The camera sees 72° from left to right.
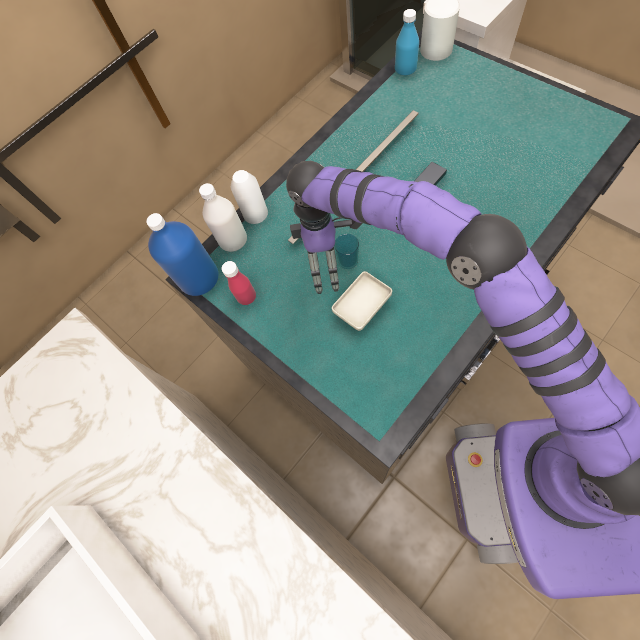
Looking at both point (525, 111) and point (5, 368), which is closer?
point (525, 111)

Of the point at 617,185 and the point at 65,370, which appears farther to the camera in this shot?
the point at 617,185

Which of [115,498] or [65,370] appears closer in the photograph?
[115,498]

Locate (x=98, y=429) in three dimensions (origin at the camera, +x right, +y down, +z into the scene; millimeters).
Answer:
(-519, 257, 1027)

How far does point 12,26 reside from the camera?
1384 millimetres

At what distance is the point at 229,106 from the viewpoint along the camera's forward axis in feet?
7.381

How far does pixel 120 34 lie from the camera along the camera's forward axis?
158.6 cm

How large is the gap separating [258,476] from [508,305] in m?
1.003

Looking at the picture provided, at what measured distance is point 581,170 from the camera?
1154 mm

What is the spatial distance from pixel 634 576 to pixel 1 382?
54.89 inches

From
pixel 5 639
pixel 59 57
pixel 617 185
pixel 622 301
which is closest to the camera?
pixel 5 639

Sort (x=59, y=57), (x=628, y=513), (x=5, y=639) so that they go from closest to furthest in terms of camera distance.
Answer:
(x=628, y=513) < (x=5, y=639) < (x=59, y=57)

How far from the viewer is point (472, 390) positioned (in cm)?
181.0

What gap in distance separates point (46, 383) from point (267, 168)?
5.512 ft

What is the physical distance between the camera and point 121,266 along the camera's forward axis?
7.379ft

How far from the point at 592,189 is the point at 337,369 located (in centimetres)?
81.5

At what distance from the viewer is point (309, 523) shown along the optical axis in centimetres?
128.3

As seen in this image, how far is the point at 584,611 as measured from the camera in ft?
4.872

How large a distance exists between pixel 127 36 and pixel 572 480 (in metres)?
2.000

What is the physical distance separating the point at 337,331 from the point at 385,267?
0.687 feet

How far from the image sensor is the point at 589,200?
112.6 centimetres

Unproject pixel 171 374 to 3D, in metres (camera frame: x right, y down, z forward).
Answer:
(-0.674, 0.247, 1.988)

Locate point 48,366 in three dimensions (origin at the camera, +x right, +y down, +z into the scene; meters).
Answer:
(-0.686, 0.117, 1.105)
